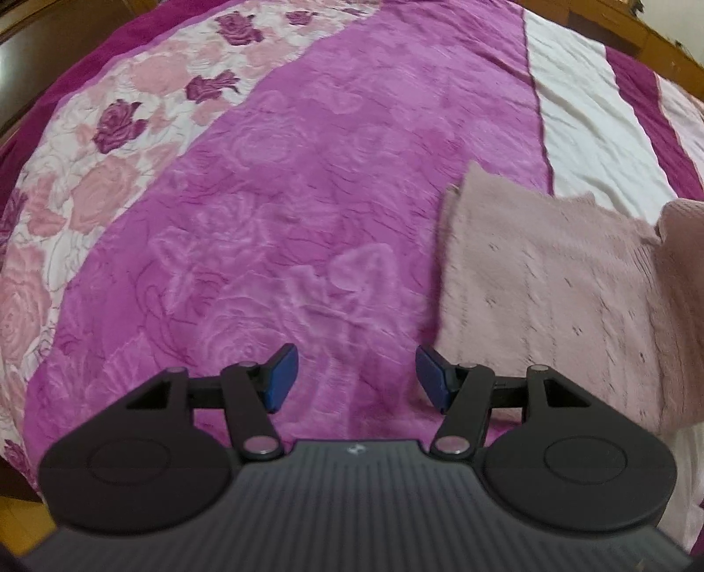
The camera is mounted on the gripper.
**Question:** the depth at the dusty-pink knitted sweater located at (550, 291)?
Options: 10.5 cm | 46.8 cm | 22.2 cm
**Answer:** 22.2 cm

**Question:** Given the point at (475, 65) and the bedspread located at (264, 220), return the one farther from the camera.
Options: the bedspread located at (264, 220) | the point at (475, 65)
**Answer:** the point at (475, 65)

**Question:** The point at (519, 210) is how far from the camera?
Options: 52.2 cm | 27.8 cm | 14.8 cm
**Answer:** 27.8 cm

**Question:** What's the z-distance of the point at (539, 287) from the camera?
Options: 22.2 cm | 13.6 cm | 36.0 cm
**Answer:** 22.2 cm

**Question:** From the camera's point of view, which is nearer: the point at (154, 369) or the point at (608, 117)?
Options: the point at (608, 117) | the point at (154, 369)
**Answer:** the point at (154, 369)

